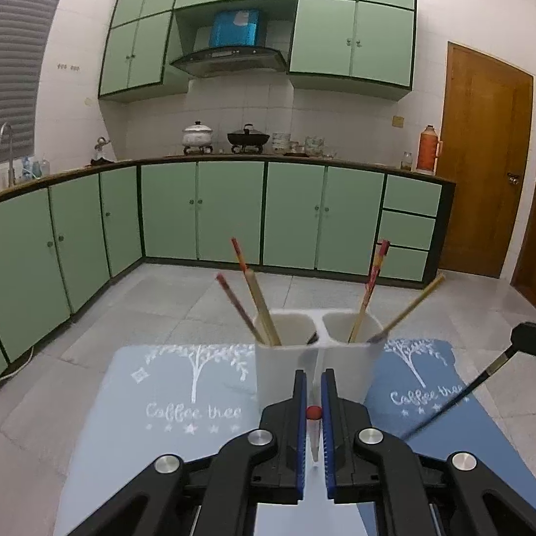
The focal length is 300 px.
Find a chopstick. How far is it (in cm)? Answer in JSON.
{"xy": [437, 282], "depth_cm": 29.9}
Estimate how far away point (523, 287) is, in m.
2.339
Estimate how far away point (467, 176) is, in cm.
215.0
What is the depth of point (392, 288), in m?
2.016
